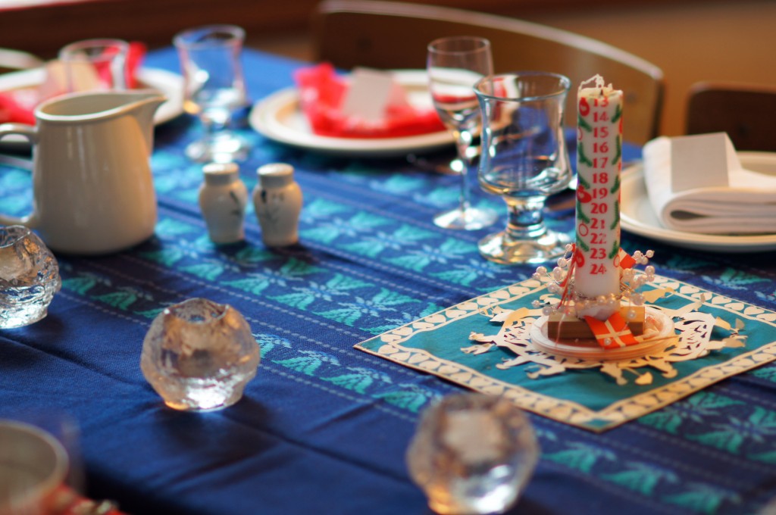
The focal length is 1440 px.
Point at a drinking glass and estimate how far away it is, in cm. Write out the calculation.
Position in the image: (460, 115)
Opposite edges: (455, 35), (466, 228)
Size in pixels = sqrt((466 - 455)^2 + (228 - 35)^2) = 193 px
Actual size ≈ 18.1 cm
Distance = focal length * actual size / size in pixels = 1440 * 18.1 / 193 = 135.0 cm
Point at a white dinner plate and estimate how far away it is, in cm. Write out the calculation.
Position in the image: (299, 133)
Opposite edges: (250, 123), (452, 136)
Size in pixels = sqrt((452 - 250)^2 + (136 - 123)^2) = 202 px
Actual size ≈ 22.0 cm
Distance = focal length * actual size / size in pixels = 1440 * 22.0 / 202 = 156.8 cm
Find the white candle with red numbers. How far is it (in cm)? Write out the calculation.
Position in the image: (597, 189)
Opposite edges: (597, 75), (597, 317)
Size in pixels = 317 - 75 = 242 px
Actual size ≈ 17.9 cm
Distance = focal length * actual size / size in pixels = 1440 * 17.9 / 242 = 106.5 cm
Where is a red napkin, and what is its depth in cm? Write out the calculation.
Position in the image: (341, 125)
Opposite edges: (300, 92), (443, 129)
Size in pixels = sqrt((443 - 300)^2 + (129 - 92)^2) = 148 px
Actual size ≈ 15.8 cm
Distance = focal length * actual size / size in pixels = 1440 * 15.8 / 148 = 153.7 cm
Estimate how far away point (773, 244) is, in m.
1.206
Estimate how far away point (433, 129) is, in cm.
153.4
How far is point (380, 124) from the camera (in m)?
1.522
